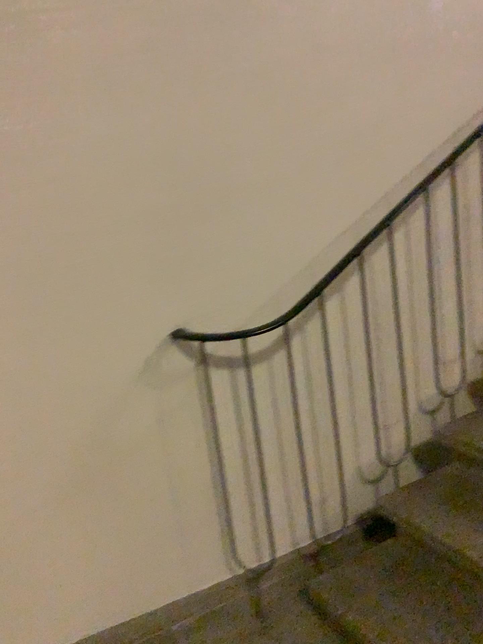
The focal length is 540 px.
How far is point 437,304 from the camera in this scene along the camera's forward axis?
2184 millimetres

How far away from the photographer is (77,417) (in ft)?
5.50

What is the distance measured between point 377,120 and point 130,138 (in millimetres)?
923

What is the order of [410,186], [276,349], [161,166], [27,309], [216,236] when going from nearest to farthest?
[27,309] < [161,166] < [216,236] < [276,349] < [410,186]

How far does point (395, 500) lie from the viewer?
186 cm

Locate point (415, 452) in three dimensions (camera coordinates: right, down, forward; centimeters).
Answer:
(75, 59, 229)

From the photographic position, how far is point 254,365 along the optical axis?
1.90 meters

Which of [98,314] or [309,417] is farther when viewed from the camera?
[309,417]

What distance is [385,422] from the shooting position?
7.21ft

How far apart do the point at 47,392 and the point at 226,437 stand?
0.63 m

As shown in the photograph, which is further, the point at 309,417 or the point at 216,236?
the point at 309,417

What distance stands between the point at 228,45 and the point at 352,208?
705mm

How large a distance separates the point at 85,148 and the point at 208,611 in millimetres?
1597

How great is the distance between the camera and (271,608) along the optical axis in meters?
1.86

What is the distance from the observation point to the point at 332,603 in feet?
5.47

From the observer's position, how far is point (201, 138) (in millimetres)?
1715

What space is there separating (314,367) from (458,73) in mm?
1283

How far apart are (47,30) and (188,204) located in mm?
618

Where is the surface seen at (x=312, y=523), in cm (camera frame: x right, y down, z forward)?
(27, 78, 201)

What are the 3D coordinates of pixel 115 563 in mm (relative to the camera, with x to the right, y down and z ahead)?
(-418, 835, 1798)

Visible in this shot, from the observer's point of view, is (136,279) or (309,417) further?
(309,417)

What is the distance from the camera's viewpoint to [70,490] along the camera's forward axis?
5.59 feet

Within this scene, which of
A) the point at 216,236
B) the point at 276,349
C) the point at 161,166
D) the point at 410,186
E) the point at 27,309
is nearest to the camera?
the point at 27,309
